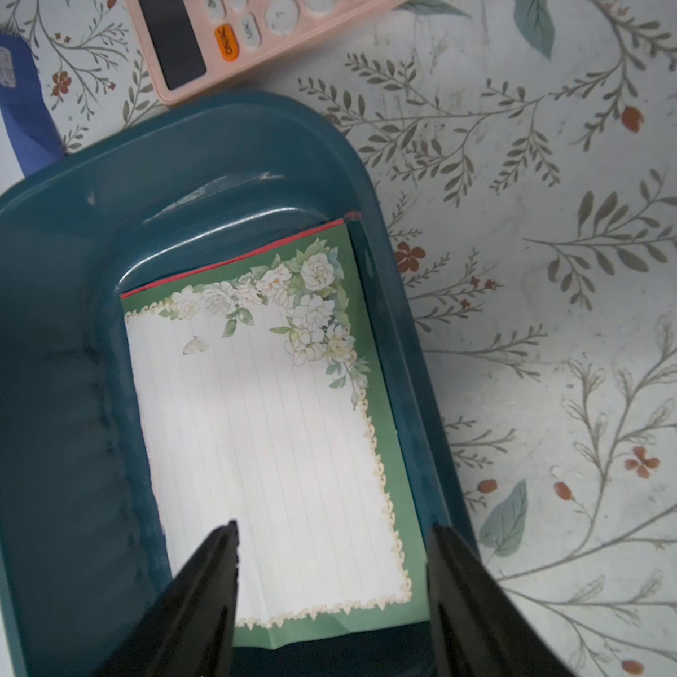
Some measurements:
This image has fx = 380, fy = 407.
Relative to the hand, does the box at pixel column 47, row 409 fall on the left or right? left
Relative to the hand, does the paper at pixel column 268, row 456 fall on the left or right? left
How far is the paper at pixel column 268, row 456 beyond where the jaws currently end, along the gripper axis? Report lengths in cm. Digits only. 7.3
How far ahead of your fingertips is the box at pixel column 47, row 409, counting only the way the gripper faces? Report lengths in cm. Digits only. 6.4
